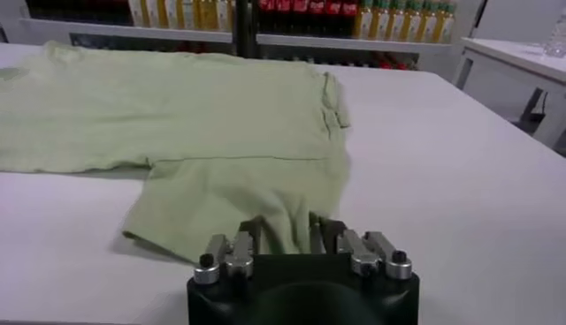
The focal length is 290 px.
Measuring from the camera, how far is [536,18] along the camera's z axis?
1893mm

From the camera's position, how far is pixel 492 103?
233.1 centimetres
